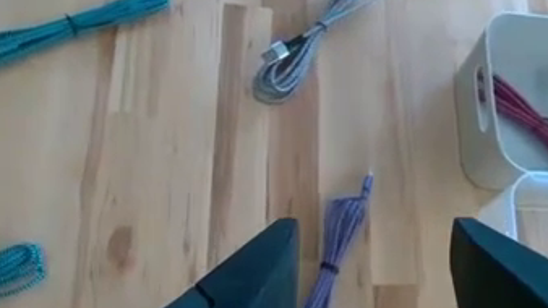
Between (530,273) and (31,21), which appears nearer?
(530,273)

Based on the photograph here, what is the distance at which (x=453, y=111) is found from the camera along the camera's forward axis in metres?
0.478

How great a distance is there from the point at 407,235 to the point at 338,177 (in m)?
0.078

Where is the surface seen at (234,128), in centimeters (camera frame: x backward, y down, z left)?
(-45.3, -2.1, 3.2)

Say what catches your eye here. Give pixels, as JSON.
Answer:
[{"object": "purple cable", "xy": [329, 261]}]

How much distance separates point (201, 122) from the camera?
1.485 ft

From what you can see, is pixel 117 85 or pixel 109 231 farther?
pixel 117 85

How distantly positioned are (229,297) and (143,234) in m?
0.364

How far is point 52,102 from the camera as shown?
1.462ft

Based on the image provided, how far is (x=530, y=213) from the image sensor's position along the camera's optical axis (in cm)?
45.1

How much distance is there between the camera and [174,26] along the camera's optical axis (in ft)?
1.564

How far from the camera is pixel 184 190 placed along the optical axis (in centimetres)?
43.4

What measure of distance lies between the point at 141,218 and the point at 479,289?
366 millimetres

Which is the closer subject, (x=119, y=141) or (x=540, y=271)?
(x=540, y=271)

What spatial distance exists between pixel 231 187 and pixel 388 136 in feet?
0.479

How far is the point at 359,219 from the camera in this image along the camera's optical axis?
16.99 inches

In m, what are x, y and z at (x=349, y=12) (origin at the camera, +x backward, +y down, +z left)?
(-0.489, -0.134, -0.072)

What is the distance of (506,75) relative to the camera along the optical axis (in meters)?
0.482
